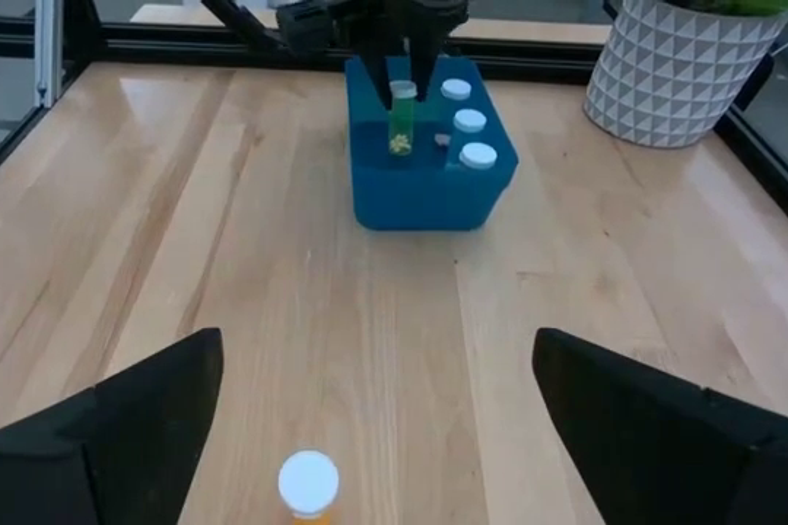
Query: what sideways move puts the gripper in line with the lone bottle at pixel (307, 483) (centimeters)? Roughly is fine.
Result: 2 centimeters to the left.
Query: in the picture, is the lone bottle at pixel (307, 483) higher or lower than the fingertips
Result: Lower.
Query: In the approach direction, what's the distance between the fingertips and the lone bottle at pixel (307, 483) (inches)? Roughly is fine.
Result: 2 inches.
